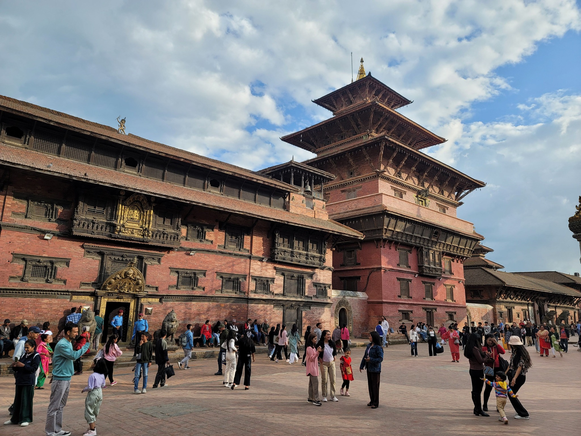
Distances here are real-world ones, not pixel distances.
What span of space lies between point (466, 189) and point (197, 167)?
3169 cm

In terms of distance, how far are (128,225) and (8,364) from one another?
7.27 meters

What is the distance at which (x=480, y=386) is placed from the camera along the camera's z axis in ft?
25.9

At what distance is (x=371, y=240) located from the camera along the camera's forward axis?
103 ft

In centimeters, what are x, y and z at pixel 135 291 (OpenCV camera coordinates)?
(-703, 332, 1775)

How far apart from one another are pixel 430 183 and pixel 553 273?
44.5 m

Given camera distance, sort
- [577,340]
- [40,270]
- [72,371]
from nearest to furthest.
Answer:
1. [72,371]
2. [40,270]
3. [577,340]

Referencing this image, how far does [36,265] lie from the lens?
51.0ft

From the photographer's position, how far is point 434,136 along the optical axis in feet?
134

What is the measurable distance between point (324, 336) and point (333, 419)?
2.13 metres

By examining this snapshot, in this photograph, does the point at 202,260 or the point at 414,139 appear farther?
the point at 414,139

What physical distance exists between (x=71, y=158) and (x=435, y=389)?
56.5 feet

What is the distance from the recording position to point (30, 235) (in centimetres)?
1557

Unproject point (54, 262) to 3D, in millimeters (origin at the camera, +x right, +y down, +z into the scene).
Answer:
(-9602, 1819, 15969)

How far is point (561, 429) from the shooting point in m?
6.83

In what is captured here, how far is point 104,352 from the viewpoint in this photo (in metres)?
9.60

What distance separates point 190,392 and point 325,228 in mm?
16176

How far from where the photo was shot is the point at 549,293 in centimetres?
4981

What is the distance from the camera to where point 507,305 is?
43.1 metres

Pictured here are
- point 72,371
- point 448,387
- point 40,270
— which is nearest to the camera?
point 72,371

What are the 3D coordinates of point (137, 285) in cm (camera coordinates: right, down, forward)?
(-700, 306, 1791)

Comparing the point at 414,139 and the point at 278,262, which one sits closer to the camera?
the point at 278,262

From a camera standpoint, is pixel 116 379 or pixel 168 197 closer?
pixel 116 379
